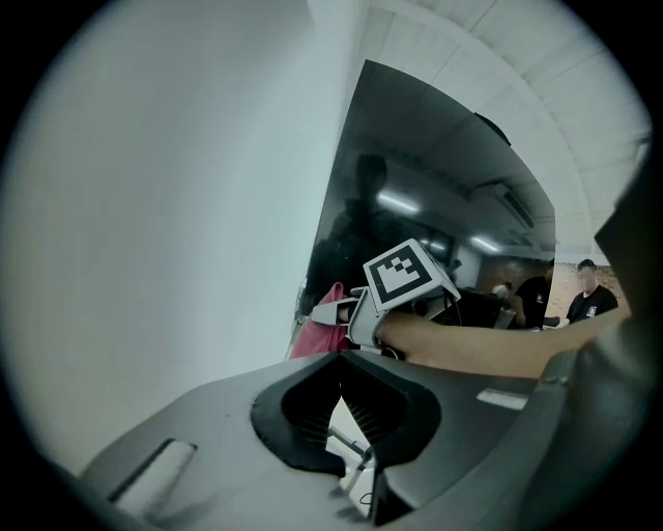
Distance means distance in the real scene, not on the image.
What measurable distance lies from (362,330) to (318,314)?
0.287 ft

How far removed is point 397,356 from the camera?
5.35 inches

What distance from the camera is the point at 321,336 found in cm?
20.9

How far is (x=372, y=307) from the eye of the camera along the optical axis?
0.147 m

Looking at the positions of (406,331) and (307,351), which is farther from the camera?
(307,351)

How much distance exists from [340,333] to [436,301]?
132 mm

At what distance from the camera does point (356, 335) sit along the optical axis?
0.477ft

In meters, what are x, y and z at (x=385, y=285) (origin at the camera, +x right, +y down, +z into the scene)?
(0.050, 0.018, 0.146)

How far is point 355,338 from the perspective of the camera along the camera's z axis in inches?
5.73

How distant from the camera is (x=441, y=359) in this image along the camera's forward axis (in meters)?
0.105

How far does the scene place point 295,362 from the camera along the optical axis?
0.293 ft

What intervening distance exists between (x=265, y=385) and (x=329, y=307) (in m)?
0.141

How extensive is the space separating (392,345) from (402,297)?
52 mm

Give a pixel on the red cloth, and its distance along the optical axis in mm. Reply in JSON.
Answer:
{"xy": [323, 330], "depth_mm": 213}

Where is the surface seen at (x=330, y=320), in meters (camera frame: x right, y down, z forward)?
(-0.004, 0.070, 0.197)

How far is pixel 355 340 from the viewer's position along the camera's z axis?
0.475 ft
